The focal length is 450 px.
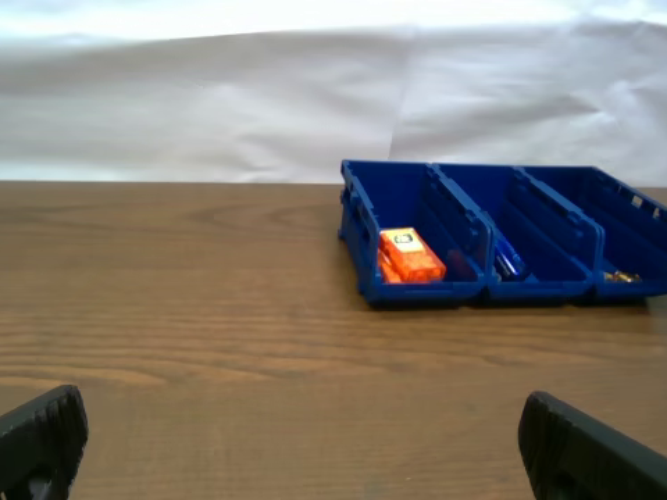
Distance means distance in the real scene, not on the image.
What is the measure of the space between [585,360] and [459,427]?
0.141m

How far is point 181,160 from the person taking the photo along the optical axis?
58.0 cm

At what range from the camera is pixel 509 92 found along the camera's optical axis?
1.992 ft

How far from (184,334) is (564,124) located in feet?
1.904

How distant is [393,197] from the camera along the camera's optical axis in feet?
1.667

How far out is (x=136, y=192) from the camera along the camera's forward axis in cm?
56.1

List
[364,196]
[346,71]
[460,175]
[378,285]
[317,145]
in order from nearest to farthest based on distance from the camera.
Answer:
1. [378,285]
2. [364,196]
3. [460,175]
4. [346,71]
5. [317,145]

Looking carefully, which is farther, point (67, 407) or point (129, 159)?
point (129, 159)

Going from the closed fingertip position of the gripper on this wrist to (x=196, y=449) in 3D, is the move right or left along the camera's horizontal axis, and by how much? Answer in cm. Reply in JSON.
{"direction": "left", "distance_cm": 7.5}

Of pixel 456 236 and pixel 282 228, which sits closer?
pixel 456 236

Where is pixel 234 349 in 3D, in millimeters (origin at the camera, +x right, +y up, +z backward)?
(-77, -77, -343)

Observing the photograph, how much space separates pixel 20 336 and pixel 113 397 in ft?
0.349

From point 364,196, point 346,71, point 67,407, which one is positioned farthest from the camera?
point 346,71

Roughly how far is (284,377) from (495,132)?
47.5 centimetres

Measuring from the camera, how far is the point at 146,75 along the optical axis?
1.706 ft

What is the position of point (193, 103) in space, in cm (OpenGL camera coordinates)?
(-17.3, 18.2, -54.5)

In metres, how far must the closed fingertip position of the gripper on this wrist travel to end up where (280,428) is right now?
0.210

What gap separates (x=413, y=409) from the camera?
0.316 meters

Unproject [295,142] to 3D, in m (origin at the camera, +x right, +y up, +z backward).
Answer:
(-0.051, 0.142, -0.593)

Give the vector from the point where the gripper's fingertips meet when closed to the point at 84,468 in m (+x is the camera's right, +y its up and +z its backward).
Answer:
(-0.136, -0.091, -0.152)

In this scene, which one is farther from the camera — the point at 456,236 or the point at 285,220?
the point at 285,220

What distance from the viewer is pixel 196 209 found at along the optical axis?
0.535 metres

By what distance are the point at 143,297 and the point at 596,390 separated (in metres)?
0.368

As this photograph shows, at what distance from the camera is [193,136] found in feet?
1.858

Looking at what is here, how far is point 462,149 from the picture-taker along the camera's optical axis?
25.20 inches

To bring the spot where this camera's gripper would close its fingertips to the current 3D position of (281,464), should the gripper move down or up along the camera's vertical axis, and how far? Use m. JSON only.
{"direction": "down", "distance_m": 0.093}

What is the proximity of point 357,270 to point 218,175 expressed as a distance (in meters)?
0.273
